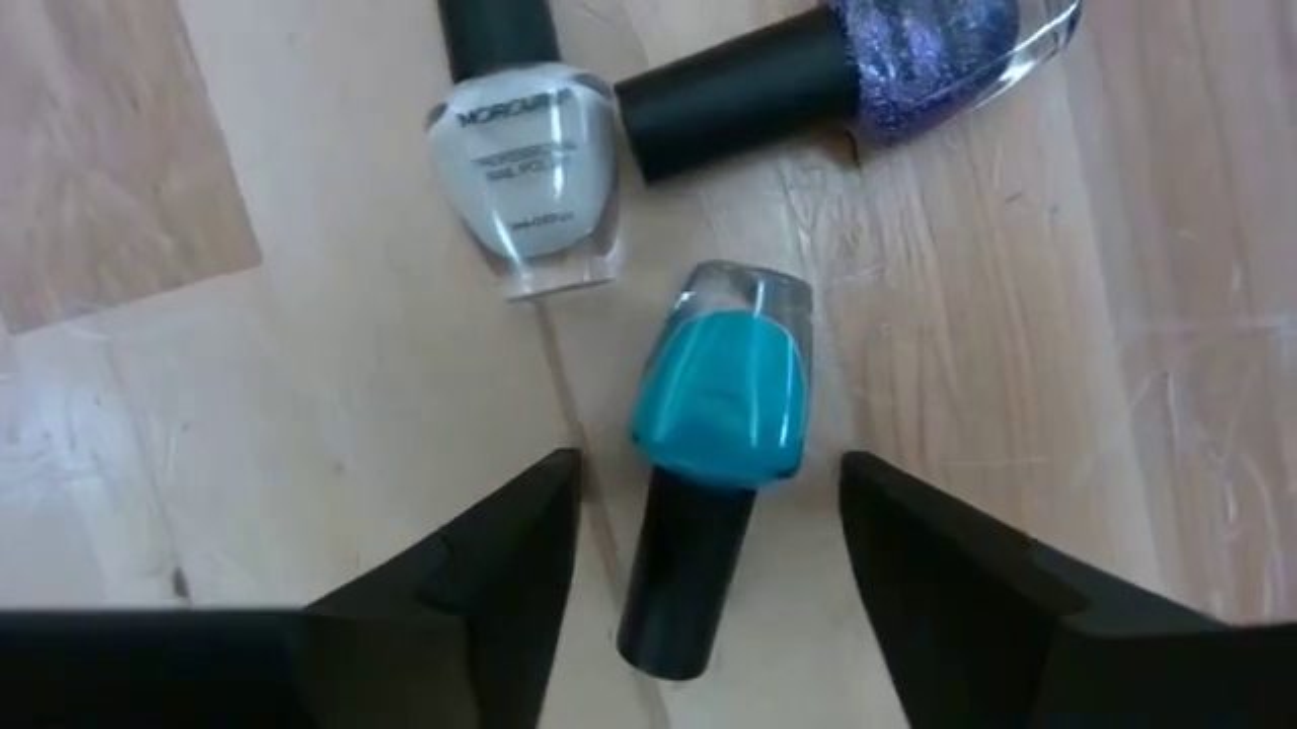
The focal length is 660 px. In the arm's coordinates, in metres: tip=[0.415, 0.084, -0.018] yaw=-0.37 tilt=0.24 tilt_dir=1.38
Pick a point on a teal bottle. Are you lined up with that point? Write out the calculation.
Teal bottle: at (714, 430)
Spot straight below the gripper: (710, 477)
Offset right in the image ≈ -0.001 m
Offset up in the image ≈ 0.014 m
Image right, in the arm's axes = (cos(yaw), sin(yaw)) = (cos(-0.37), sin(-0.37)) = (0.932, -0.362)
Image up, in the arm's axes = (-sin(yaw), cos(yaw)) = (0.362, 0.932)
Move = offset right × image right + offset up × image up = -0.001 × (0.932, -0.362) + 0.014 × (0.362, 0.932) = (0.004, 0.013) m
New position = tip + move = (0.415, 0.084) + (0.004, 0.013) = (0.419, 0.097) m
Distance to move = √(0.004² + 0.013²) = 0.014 m
Lined up (within 0.02 m)? 0.014 < 0.02, so yes
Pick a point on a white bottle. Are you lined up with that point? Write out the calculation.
White bottle: at (523, 173)
Spot straight below the gripper: (710, 477)
Offset right in the image ≈ -0.025 m
Offset up in the image ≈ 0.046 m
Image right, in the arm's axes = (cos(yaw), sin(yaw)) = (cos(-0.37), sin(-0.37)) = (0.932, -0.362)
Image up, in the arm's axes = (-sin(yaw), cos(yaw)) = (0.362, 0.932)
Move = offset right × image right + offset up × image up = -0.025 × (0.932, -0.362) + 0.046 × (0.362, 0.932) = (-0.007, 0.052) m
New position = tip + move = (0.415, 0.084) + (-0.007, 0.052) = (0.408, 0.136) m
Distance to move = √((-0.007)² + 0.052²) = 0.052 m
Lined up (within 0.02 m)? 0.052 ≥ 0.02, so no
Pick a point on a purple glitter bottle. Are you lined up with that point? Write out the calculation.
Purple glitter bottle: at (923, 49)
Spot straight below the gripper: (710, 477)
Offset right in the image ≈ 0.026 m
Offset up in the image ≈ 0.063 m
Image right, in the arm's axes = (cos(yaw), sin(yaw)) = (cos(-0.37), sin(-0.37)) = (0.932, -0.362)
Image up, in the arm's axes = (-sin(yaw), cos(yaw)) = (0.362, 0.932)
Move = offset right × image right + offset up × image up = 0.026 × (0.932, -0.362) + 0.063 × (0.362, 0.932) = (0.047, 0.049) m
New position = tip + move = (0.415, 0.084) + (0.047, 0.049) = (0.462, 0.133) m
Distance to move = √(0.047² + 0.049²) = 0.068 m
Lined up (within 0.02 m)? 0.068 ≥ 0.02, so no
